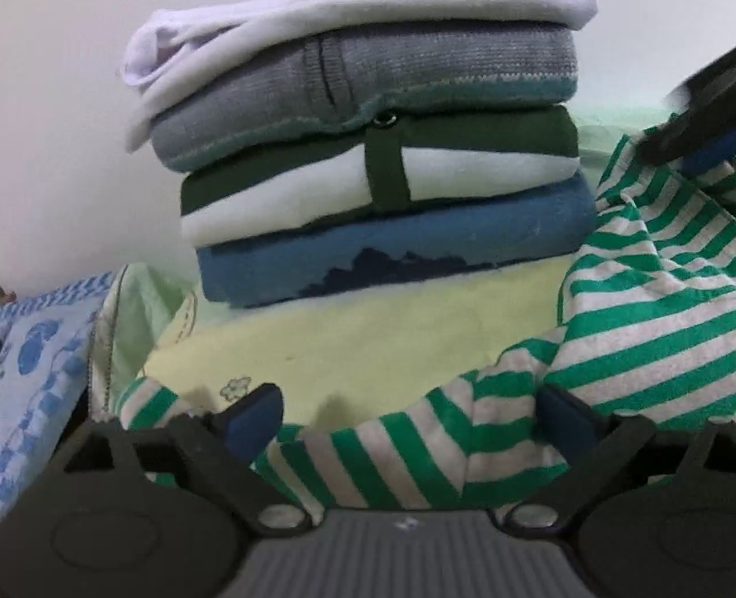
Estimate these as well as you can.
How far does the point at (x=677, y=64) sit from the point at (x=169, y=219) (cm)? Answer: Around 60 centimetres.
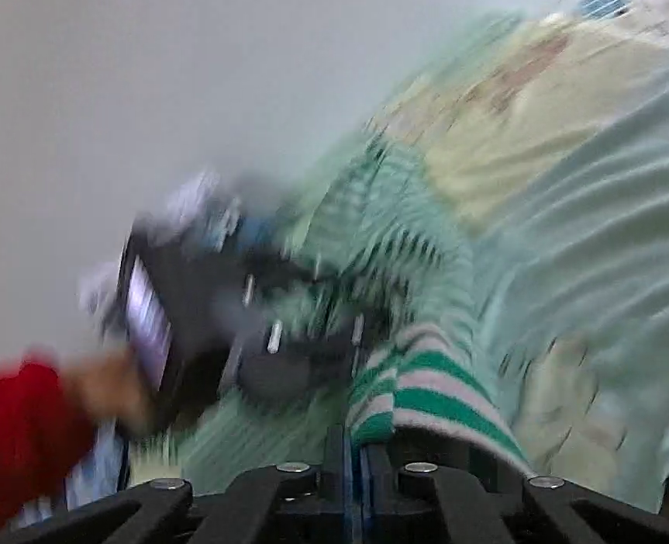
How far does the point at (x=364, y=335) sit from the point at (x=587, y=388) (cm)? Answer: Around 16 centimetres.
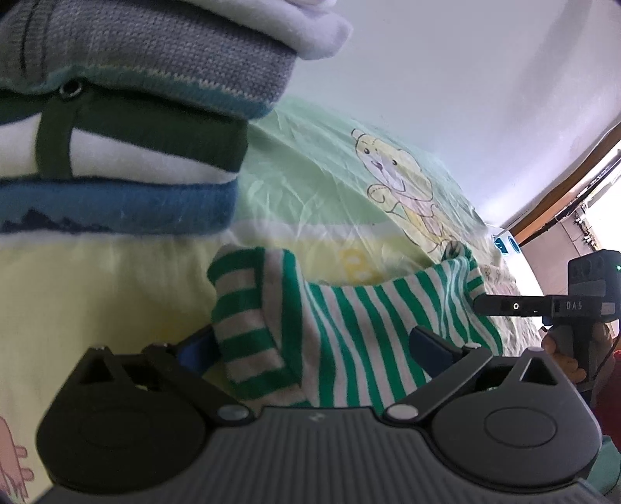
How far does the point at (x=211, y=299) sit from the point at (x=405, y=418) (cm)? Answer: Around 14 centimetres.
